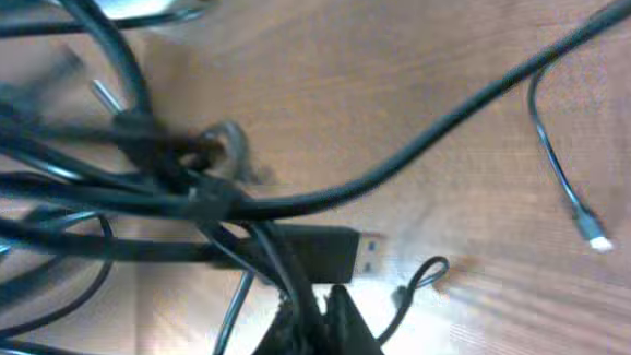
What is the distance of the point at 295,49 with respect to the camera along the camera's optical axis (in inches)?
15.89

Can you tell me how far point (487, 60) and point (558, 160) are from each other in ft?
0.269

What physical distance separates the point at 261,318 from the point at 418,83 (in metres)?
0.332

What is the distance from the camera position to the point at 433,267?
0.268 meters

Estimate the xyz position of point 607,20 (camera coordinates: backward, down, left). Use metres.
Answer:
(-0.190, -0.088, -0.163)

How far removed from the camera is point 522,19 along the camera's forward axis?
223 mm

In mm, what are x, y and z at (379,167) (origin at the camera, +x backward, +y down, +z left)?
(-306, -9, -56)

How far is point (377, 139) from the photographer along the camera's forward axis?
31.2cm

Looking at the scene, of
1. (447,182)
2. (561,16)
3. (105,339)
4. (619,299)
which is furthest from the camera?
(105,339)

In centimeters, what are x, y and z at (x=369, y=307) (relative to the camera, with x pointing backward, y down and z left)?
(-31.5, 11.5, -4.8)

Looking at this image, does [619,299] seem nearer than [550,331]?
Yes

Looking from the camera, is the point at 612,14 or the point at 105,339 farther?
the point at 105,339

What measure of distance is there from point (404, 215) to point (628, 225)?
0.141 meters

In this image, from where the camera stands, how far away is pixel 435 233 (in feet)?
0.880

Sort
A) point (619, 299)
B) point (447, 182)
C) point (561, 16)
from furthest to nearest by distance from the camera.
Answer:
point (447, 182), point (561, 16), point (619, 299)

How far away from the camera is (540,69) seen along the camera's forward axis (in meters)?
0.215

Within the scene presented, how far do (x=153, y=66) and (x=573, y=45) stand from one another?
795mm

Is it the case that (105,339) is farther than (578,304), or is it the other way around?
(105,339)

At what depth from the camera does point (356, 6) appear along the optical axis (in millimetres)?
333

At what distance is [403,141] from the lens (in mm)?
291

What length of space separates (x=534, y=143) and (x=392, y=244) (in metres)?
0.133

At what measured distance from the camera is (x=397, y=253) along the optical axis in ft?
0.964

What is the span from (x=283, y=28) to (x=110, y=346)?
80.4 centimetres
